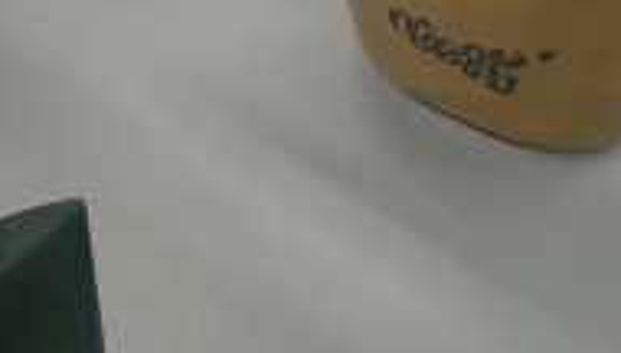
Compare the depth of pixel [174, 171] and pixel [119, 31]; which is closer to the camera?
pixel [174, 171]
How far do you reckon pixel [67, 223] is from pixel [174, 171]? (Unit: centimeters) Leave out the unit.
10.4
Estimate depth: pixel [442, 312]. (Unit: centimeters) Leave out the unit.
15.4
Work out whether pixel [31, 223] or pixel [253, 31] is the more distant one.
pixel [253, 31]
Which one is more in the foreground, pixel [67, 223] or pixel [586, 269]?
pixel [67, 223]
